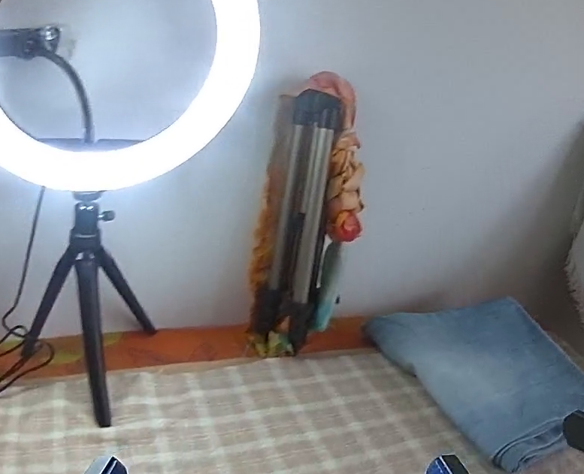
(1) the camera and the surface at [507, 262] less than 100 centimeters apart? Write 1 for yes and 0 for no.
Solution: 1
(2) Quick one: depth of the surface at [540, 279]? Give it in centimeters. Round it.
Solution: about 75 centimeters
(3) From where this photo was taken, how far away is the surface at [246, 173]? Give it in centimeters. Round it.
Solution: about 50 centimeters
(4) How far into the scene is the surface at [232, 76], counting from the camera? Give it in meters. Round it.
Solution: about 0.34 meters
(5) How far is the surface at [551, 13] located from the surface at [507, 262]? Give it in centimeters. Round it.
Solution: about 41 centimeters
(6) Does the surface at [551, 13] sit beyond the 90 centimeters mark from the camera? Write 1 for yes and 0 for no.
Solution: 0
